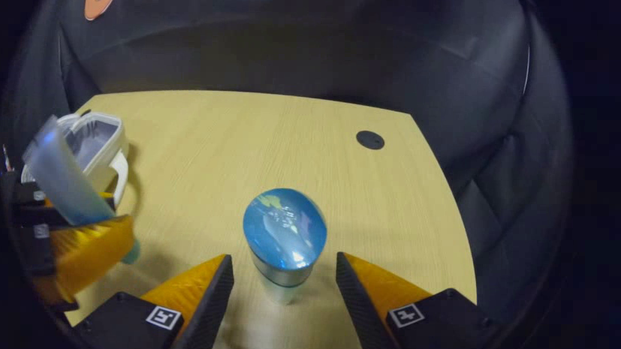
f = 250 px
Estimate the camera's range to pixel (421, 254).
10.9 in
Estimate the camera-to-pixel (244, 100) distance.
20.8 in
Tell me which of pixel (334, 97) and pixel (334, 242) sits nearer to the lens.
pixel (334, 242)
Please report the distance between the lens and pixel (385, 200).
13.5 in
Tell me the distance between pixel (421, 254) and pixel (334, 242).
4.6 in
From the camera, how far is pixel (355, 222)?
12.2 in
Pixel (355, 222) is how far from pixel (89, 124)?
21.7 in
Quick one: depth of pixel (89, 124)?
13.7 in
